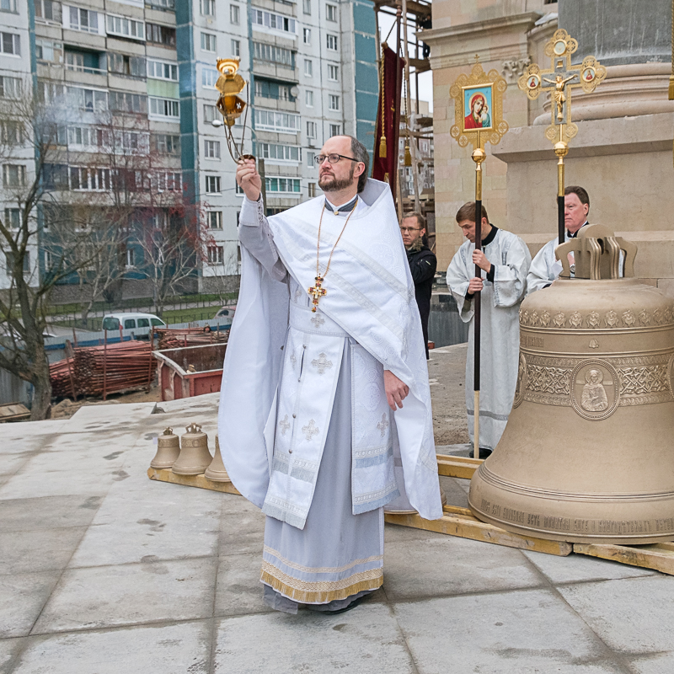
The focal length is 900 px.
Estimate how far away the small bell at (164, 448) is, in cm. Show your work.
Edge pixels: (170, 427), (157, 469)
True span ≈ 28.0 cm
Span in the image = √((170 − 157)² + (469 − 427)²) = 44 px
Depth = focal length × true span / span in the image = 900 × 28.0 / 44 = 572.7 cm
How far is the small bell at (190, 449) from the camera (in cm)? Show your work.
Edge pixels: (193, 422), (193, 475)
True span ≈ 32.7 cm
Span in the image = 475 − 422 = 53 px
Depth = focal length × true span / span in the image = 900 × 32.7 / 53 = 555.3 cm
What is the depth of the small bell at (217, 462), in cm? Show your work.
Edge pixels: (216, 435), (229, 481)
True span ≈ 28.4 cm
Span in the image = √((229 − 216)² + (481 − 435)²) = 48 px
Depth = focal length × true span / span in the image = 900 × 28.4 / 48 = 532.5 cm
